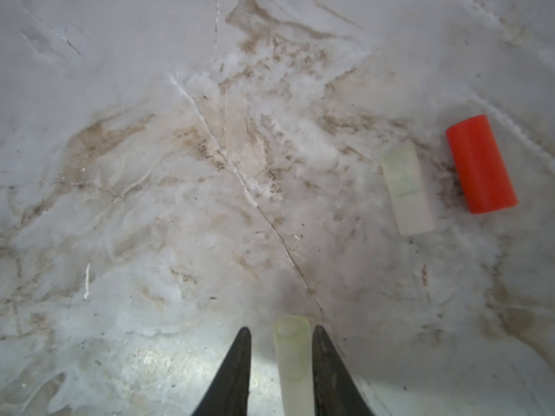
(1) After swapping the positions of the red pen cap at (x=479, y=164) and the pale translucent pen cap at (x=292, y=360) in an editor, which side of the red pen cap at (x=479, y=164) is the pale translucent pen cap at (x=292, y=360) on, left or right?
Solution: Right.
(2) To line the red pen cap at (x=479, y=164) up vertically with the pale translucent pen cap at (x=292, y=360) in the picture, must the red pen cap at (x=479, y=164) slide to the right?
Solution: No.
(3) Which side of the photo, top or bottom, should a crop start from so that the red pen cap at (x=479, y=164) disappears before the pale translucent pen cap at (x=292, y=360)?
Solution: Top.
